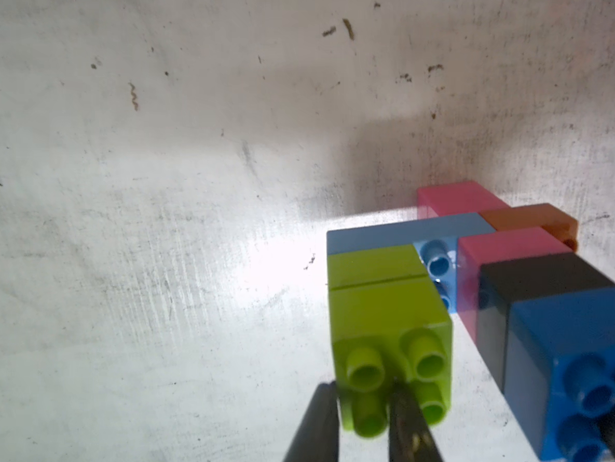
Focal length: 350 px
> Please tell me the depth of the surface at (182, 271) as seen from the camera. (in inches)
It's about 7.6 in away.
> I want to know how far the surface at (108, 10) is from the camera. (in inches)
5.9 in, roughly.
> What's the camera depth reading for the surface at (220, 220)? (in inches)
Somewhere near 7.1 in.
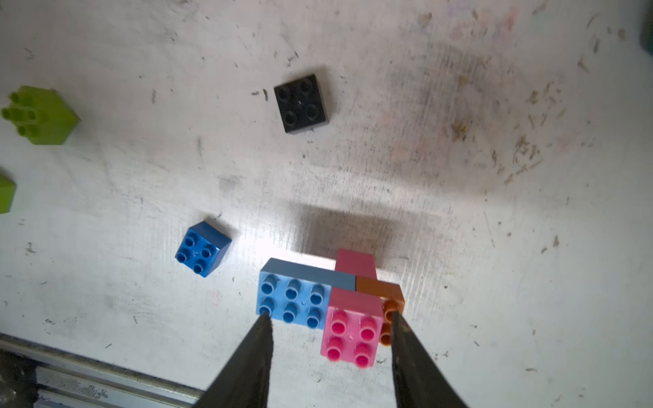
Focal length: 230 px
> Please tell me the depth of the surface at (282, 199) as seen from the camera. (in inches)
It's about 7.9 in away.
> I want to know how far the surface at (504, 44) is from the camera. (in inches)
6.6 in, roughly.
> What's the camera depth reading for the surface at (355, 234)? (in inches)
Somewhere near 7.9 in.
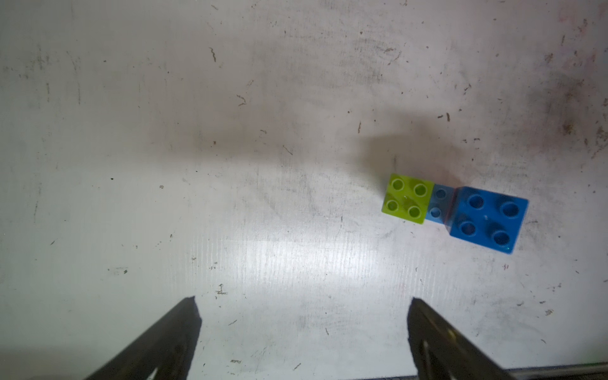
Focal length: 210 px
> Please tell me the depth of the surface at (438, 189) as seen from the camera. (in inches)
It's about 7.2 in away.
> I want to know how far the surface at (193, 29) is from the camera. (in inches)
7.1 in, roughly.
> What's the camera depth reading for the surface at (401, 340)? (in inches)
Somewhere near 9.9 in.
